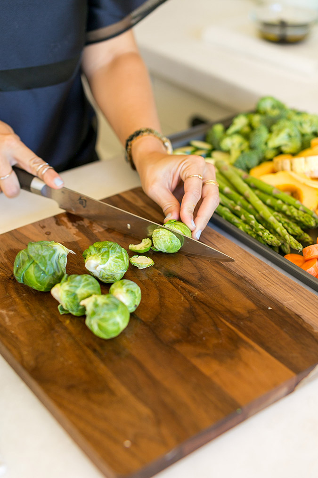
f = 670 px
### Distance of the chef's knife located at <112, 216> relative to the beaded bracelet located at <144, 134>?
About 13.5 cm.

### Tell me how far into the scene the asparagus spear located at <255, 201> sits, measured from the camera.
About 76.4 cm.

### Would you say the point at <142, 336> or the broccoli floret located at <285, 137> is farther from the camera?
The broccoli floret located at <285, 137>.

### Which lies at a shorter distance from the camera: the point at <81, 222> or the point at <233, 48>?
The point at <81, 222>.

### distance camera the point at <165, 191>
About 72.8 cm.

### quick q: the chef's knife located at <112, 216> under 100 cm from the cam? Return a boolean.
True

